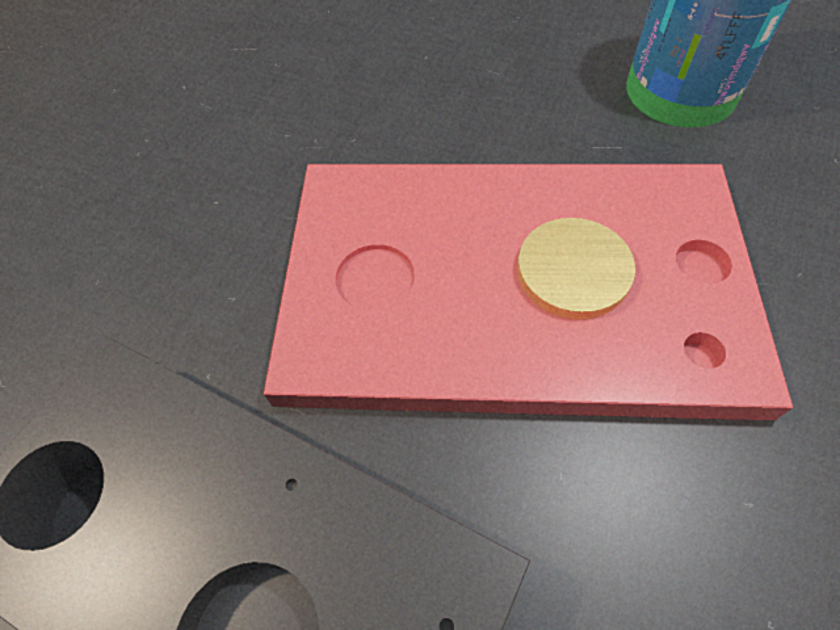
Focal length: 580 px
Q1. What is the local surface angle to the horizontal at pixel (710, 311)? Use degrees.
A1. 0°

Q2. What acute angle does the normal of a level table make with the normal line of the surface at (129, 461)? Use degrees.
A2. 0°

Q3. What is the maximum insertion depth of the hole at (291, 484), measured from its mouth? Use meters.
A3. 0.003 m

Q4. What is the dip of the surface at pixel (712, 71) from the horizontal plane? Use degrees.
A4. 90°

